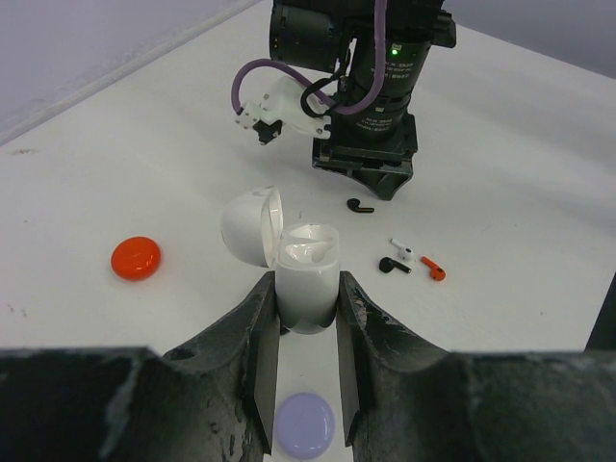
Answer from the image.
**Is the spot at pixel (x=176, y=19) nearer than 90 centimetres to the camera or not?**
Yes

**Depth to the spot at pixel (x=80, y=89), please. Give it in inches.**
About 21.5 inches.

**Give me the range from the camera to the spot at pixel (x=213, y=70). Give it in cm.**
Somewhere near 59.1 centimetres.

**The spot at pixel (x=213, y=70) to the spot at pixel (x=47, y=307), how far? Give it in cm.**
Best guess: 41.1 centimetres.

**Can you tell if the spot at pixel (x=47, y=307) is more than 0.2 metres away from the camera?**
Yes

